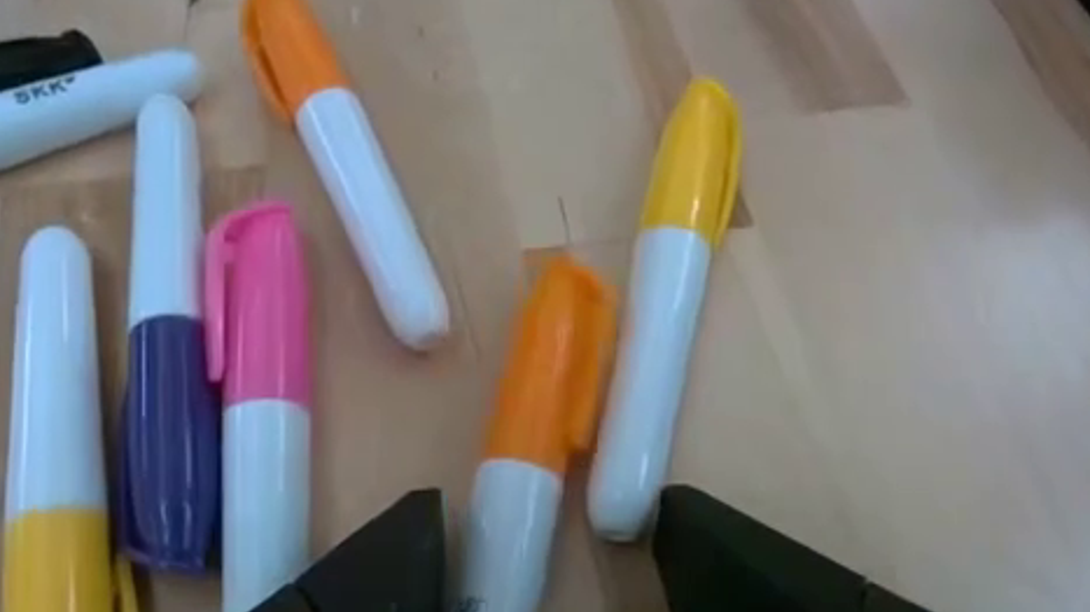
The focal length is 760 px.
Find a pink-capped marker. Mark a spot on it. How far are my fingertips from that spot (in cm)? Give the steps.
Where the fingertips would meet: at (560, 527), depth: about 11.0 cm
Pink-capped marker: at (255, 251), depth: about 10.4 cm
Ahead = object depth - fingertip depth = 10.4 - 11.0 = -0.6 cm
Right of the fingertips: about -4.2 cm
Down from the fingertips: about -3.9 cm
Total distance = sqrt(ahead^2 + right^2 + down^2) = sqrt((-0.6)^2 + (-4.2)^2 + (-3.9)^2) = 5.8 cm
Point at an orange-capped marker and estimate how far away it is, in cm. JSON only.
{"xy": [566, 325], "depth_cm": 9.9}
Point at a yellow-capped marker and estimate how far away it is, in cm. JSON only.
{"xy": [696, 174], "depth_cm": 10.9}
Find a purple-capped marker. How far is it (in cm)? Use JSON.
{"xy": [171, 409], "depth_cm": 9.4}
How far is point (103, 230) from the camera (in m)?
0.113
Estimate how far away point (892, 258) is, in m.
0.116
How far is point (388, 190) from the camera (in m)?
0.109
